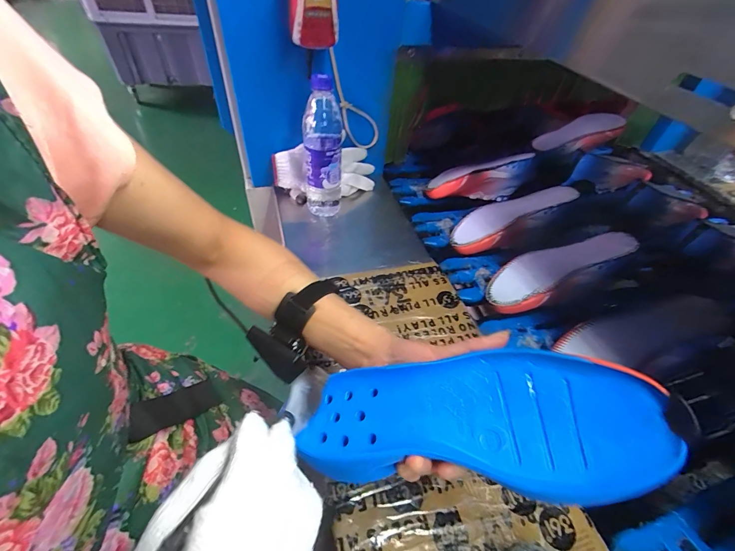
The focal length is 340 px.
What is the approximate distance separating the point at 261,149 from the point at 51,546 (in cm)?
62.6

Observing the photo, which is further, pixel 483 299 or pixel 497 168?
pixel 497 168

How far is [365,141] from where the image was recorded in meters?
0.68

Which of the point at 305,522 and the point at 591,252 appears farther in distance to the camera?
the point at 591,252

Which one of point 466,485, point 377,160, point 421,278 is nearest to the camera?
point 466,485

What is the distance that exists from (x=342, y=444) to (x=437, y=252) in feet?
1.44

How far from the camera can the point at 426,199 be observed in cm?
75.8

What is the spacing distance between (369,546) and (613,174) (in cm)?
88.5

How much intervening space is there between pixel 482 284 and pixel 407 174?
36.6cm

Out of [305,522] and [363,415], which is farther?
[363,415]

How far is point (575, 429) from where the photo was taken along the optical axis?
23.1cm

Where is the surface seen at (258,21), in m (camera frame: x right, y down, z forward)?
(-0.173, -0.403, 0.540)

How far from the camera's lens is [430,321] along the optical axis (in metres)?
0.48

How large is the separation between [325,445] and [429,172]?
722 mm

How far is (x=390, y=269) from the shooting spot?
0.56 meters

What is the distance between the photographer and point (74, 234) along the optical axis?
0.20m

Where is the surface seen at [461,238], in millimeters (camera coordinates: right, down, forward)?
(176, -70, 636)

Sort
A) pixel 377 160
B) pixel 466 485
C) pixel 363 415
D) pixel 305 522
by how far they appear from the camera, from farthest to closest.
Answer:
1. pixel 377 160
2. pixel 466 485
3. pixel 363 415
4. pixel 305 522

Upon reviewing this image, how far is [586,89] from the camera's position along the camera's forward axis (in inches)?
28.62

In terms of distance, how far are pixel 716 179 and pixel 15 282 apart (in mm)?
1288

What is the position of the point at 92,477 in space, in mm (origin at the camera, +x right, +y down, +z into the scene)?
(-167, 122, 206)

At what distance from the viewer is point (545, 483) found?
219mm

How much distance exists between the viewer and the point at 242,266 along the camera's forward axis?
14.01 inches
